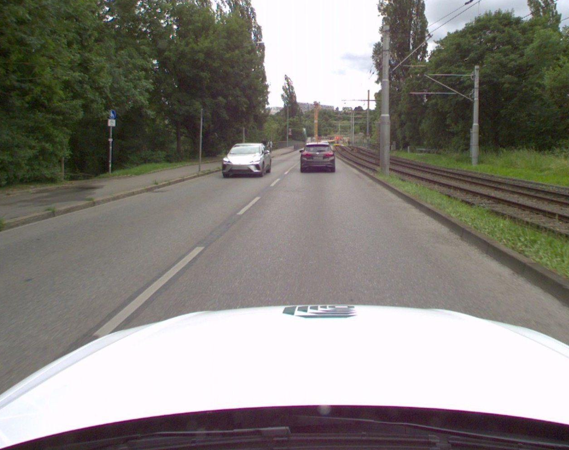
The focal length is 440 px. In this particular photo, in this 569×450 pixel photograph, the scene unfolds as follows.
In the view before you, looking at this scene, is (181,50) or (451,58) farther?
(451,58)

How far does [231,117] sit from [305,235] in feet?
91.2

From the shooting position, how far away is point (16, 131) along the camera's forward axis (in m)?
13.0

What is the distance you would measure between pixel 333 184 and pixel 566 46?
79.8 ft

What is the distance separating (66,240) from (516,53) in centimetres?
3372

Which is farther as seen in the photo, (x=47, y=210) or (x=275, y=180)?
(x=275, y=180)

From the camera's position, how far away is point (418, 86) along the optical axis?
46.9 meters

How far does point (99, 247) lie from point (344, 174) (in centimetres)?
1432

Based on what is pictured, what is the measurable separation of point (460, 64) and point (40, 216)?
33.3 m

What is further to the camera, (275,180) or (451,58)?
(451,58)

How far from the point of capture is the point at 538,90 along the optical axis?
92.6ft

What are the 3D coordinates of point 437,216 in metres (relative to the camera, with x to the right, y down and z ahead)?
(2.92, -0.18, 8.30)

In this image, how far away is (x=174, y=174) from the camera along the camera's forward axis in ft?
63.6

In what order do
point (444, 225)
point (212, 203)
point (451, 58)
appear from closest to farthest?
point (444, 225) → point (212, 203) → point (451, 58)

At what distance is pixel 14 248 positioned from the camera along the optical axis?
6.99 metres

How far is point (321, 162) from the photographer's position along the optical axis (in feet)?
68.3

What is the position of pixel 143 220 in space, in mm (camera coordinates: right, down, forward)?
(-2724, -148, 8967)

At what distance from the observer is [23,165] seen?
12903 mm

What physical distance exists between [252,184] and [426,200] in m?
7.20

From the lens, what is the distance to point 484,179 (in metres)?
23.3

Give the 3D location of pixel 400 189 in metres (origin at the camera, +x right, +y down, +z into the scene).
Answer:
(3.32, -1.03, 12.29)

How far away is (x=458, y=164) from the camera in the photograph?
103 ft

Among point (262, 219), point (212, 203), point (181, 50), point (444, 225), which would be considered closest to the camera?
point (444, 225)
